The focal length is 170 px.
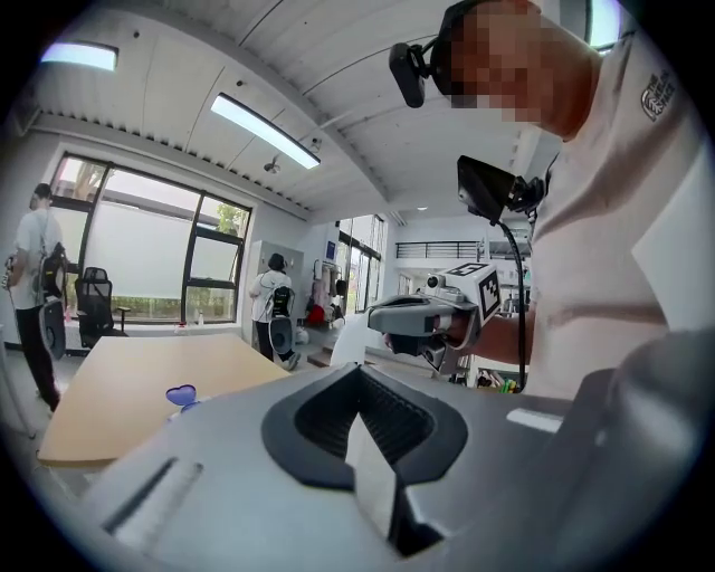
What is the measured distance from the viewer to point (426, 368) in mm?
2219

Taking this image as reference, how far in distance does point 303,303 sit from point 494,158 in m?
4.283

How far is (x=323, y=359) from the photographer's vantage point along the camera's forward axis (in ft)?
8.669

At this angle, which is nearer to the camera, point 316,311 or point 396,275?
point 316,311

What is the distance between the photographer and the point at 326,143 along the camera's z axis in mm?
1704

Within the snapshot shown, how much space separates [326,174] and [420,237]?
4.913 metres

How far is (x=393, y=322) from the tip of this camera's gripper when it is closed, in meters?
0.066

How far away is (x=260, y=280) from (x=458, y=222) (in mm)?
6819

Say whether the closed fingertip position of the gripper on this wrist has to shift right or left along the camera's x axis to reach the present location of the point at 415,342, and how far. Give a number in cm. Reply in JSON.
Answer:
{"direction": "right", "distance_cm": 7.2}

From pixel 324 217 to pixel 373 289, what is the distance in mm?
3061

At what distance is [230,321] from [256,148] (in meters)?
2.958

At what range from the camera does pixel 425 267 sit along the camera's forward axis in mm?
6145

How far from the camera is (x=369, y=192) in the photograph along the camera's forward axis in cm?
284.7

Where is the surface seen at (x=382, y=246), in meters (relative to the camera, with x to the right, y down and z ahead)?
(0.891, -1.324, 5.868)

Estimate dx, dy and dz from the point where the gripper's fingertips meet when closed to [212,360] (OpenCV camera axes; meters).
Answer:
(-0.803, 0.370, 0.600)

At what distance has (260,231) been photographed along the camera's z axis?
9.555 feet

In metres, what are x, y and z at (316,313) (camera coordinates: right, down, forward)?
(-0.940, 0.690, 3.788)

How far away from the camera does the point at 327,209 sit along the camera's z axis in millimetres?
3484

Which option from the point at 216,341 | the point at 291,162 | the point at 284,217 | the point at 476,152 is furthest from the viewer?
the point at 284,217

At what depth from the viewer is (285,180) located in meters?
2.533

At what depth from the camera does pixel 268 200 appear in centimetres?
283.3

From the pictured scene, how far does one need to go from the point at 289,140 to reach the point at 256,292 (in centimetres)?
186.7

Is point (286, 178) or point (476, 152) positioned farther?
point (286, 178)

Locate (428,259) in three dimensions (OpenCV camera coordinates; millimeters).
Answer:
(2704, -909, 6118)

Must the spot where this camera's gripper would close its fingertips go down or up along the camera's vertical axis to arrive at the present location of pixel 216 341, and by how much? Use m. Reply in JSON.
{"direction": "down", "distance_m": 0.355}

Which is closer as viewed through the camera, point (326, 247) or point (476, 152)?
point (476, 152)

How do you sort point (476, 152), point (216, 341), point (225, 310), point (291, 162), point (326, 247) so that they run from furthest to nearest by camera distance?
point (326, 247) > point (225, 310) > point (291, 162) > point (476, 152) > point (216, 341)
